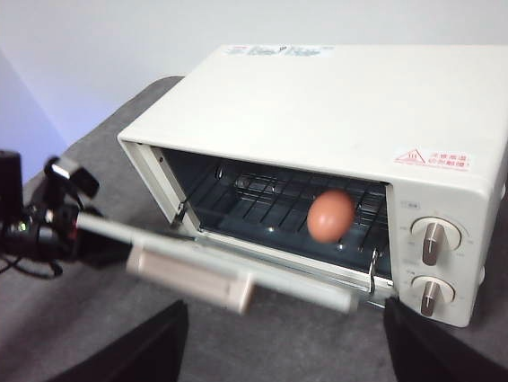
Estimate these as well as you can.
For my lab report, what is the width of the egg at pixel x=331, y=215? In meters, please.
0.046 meters, roughly.
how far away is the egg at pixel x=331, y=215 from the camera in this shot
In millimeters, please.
I'd say 390 millimeters.
